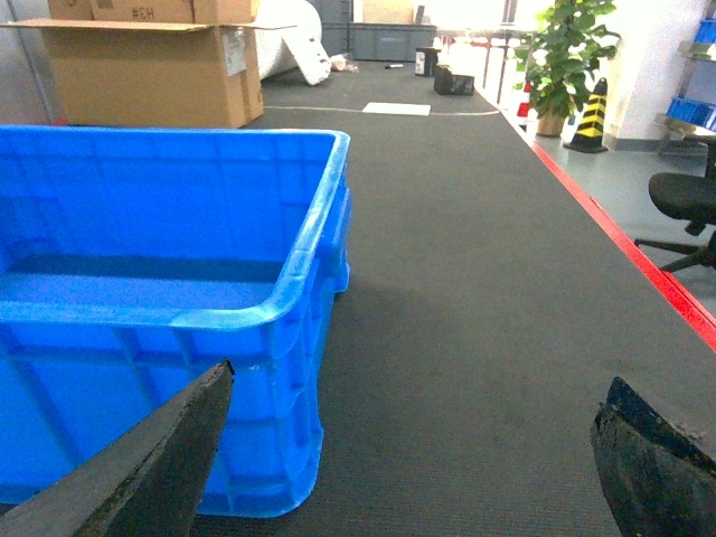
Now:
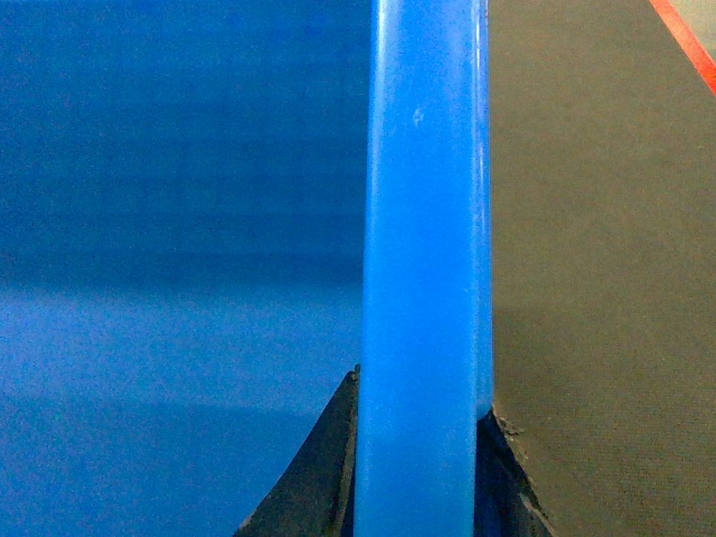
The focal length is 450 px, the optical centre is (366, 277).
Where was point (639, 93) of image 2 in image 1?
[511, 192]
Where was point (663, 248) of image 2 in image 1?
[518, 263]
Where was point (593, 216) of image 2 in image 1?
[470, 245]
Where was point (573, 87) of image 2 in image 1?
[465, 186]
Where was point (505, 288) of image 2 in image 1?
[400, 276]
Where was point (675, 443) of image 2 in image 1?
[513, 354]
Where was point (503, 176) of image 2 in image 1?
[408, 224]
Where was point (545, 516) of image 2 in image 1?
on the gripper
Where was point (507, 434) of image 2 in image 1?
on the gripper
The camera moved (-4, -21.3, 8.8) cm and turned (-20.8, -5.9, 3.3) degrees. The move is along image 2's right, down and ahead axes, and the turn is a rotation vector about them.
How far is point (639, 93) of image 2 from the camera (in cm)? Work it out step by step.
Same point in image 1: (511, 192)
Lens distortion: small
Corrected for the turn = (511, 192) rotated by (20.8, 5.9, -3.3) degrees = (581, -20)
Shift in y = -20 - 93 = -113 px
Pixels from centre = -20 - 277 = -297 px
Depth = (focal length * move down - pixels from centre * move ahead) / shift = (450 * (-21.3) - (-297) * 8.8) / (-113) = (-9585 - (-2613.6)) / (-113) = -6971.4 / (-113) = 61.7 cm
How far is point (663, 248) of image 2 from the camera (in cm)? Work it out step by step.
Same point in image 1: (518, 263)
Lens distortion: small
Corrected for the turn = (518, 263) rotated by (20.8, 5.9, -3.3) degrees = (582, 73)
Shift in y = 73 - 248 = -175 px
Pixels from centre = 73 - 277 = -204 px
Depth = (focal length * move down - pixels from centre * move ahead) / shift = (450 * (-21.3) - (-204) * 8.8) / (-175) = (-9585 - (-1795.2)) / (-175) = -7789.8 / (-175) = 44.5 cm
